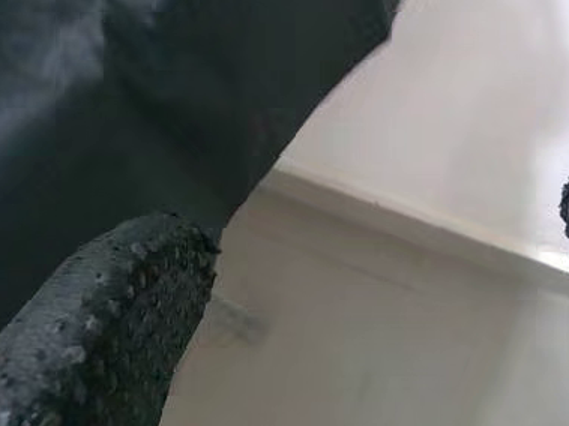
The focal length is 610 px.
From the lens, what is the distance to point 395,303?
0.860 metres

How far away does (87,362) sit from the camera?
0.222ft

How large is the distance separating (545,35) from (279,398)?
1.902 ft

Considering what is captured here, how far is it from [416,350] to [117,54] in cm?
74.6

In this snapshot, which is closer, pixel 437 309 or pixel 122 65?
pixel 122 65

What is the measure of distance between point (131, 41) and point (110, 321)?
0.122m

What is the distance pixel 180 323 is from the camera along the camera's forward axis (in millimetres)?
94

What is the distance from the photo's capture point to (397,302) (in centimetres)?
86.1

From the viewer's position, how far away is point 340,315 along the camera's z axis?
865mm

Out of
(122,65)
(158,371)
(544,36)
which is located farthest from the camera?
(544,36)

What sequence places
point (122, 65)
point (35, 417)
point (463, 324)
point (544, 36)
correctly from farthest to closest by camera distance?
1. point (463, 324)
2. point (544, 36)
3. point (122, 65)
4. point (35, 417)

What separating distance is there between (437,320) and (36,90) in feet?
2.497

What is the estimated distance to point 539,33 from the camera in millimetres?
514

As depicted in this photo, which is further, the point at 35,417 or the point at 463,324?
the point at 463,324

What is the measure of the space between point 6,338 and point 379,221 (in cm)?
83.7

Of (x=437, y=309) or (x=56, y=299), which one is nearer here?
(x=56, y=299)

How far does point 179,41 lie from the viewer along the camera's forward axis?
0.185 m

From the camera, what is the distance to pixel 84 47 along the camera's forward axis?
0.169 metres

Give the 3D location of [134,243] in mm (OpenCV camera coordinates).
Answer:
(-20, 4, 84)

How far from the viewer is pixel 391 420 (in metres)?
0.831

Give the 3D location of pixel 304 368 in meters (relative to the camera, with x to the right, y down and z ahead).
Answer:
(0.029, 0.212, 0.856)

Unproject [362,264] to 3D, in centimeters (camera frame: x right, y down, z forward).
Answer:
(11.3, 7.4, 88.0)
